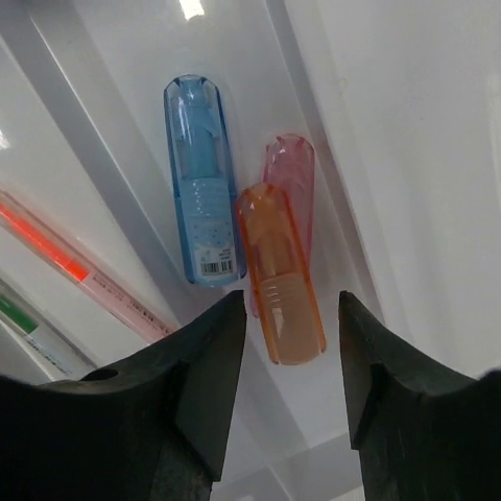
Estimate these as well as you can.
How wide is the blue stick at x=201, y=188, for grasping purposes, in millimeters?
That'd be about 24 millimeters.
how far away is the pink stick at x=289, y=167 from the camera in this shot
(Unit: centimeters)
I'd estimate 16 centimeters.
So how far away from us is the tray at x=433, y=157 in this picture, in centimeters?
I'd say 19 centimeters.
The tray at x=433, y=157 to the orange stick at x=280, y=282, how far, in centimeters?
They're about 9 centimeters apart.
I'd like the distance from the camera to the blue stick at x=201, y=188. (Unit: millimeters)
Approximately 158 millimeters.
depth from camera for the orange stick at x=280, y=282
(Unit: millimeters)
Maybe 170 millimeters.
